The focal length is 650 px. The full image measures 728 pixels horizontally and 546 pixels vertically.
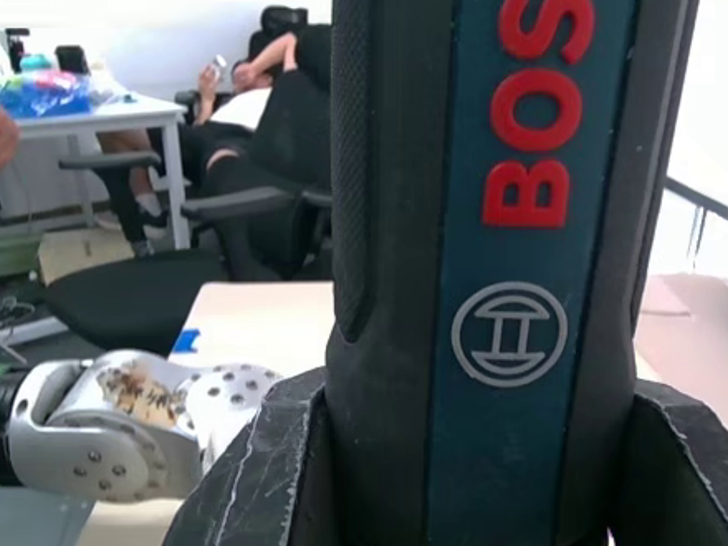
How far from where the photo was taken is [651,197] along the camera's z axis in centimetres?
6.3

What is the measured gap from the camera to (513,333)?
0.211 ft

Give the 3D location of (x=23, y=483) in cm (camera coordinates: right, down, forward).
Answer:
(-15.3, 9.6, 30.3)

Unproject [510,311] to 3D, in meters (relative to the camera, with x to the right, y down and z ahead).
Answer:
(0.015, 0.004, 0.064)

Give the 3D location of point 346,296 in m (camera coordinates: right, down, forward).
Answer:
(-0.002, 0.003, 0.070)

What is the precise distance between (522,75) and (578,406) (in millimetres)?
34

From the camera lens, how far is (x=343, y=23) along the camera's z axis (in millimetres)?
64

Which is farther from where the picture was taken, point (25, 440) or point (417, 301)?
point (25, 440)

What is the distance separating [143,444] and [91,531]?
107 mm

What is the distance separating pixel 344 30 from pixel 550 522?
57 mm

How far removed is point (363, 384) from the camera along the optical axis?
0.233 feet

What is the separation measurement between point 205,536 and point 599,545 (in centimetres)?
4.9

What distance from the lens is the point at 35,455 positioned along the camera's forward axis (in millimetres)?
292

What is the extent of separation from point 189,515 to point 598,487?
4.6 cm

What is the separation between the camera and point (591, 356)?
0.216 feet

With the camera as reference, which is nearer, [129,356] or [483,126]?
[483,126]

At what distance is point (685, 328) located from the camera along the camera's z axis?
58.4cm

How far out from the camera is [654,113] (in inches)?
2.35

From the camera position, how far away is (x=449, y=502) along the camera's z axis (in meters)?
0.072

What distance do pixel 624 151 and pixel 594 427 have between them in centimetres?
3.0
